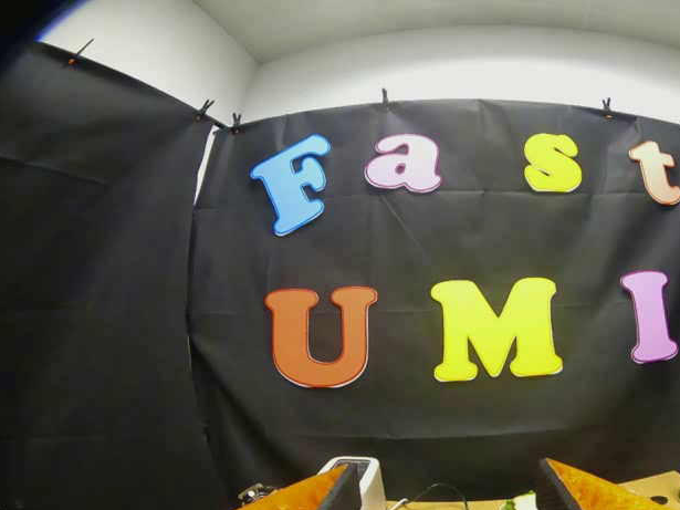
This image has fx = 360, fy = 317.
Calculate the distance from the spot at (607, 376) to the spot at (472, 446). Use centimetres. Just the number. 42
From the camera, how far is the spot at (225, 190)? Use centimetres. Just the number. 116
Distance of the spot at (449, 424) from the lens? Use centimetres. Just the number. 75
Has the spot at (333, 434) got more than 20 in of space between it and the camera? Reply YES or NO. YES.
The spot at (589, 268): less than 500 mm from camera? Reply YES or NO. NO.
